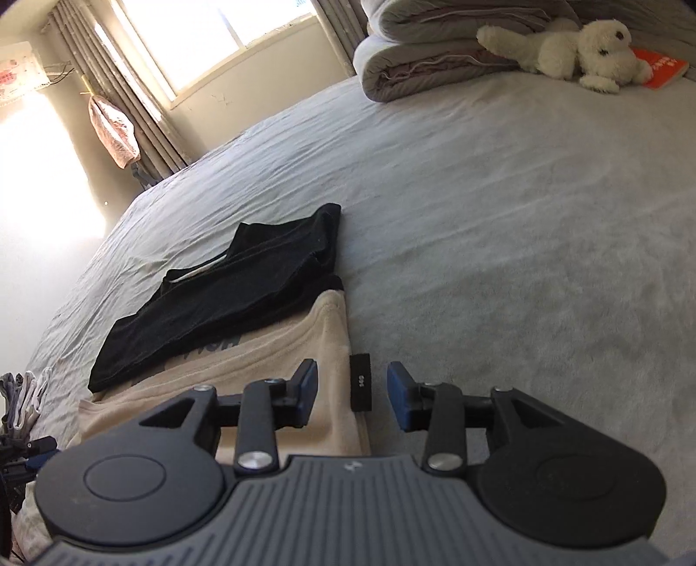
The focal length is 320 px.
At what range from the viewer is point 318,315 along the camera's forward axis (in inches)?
9.38

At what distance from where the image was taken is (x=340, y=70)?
79.77 inches

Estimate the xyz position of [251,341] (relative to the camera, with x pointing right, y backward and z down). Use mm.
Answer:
(-84, -264, 44)

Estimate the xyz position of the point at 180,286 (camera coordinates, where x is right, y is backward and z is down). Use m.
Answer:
(-0.220, -0.379, -0.004)

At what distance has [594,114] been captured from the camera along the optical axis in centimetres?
28.6

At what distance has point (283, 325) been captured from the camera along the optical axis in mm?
262

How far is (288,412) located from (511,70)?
2.522 ft

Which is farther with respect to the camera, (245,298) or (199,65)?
(199,65)

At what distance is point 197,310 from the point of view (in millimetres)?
331

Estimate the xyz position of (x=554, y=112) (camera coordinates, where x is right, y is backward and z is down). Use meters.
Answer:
(0.276, -0.326, -0.240)

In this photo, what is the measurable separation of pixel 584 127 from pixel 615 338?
30.0 cm

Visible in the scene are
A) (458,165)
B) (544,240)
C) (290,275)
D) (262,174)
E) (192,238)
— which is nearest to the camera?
(544,240)

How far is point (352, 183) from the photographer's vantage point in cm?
40.7

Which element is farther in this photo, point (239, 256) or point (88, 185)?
point (88, 185)

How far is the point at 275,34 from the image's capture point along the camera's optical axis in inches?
71.31

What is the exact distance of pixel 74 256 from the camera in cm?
155.1

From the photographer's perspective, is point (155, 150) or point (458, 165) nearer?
point (458, 165)

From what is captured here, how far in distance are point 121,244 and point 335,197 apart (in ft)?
3.262

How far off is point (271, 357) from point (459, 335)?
133mm

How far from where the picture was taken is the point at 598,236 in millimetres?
184

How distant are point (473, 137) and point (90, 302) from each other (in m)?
0.970

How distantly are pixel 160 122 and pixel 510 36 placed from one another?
255.9 centimetres

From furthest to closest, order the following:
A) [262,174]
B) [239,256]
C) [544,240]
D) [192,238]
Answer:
[262,174]
[192,238]
[239,256]
[544,240]
